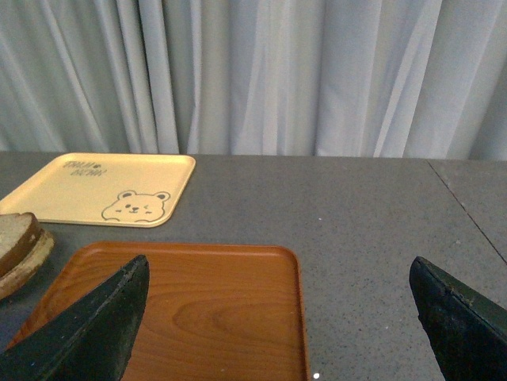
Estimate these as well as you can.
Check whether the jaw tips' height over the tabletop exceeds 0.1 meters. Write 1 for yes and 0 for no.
1
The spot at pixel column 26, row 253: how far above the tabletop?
It's 0.063 meters up.
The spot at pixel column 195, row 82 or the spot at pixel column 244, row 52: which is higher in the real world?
It's the spot at pixel column 244, row 52.
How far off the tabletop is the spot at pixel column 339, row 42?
It's 0.238 meters up.
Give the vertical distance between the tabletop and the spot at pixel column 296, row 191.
It's 0.000 meters up.
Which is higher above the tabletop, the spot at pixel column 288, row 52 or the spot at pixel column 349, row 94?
It's the spot at pixel column 288, row 52.
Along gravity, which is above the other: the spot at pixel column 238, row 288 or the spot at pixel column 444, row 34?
It's the spot at pixel column 444, row 34.
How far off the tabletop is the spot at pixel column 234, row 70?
It's 0.184 meters up.
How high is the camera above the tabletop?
The camera is at 0.318 meters.
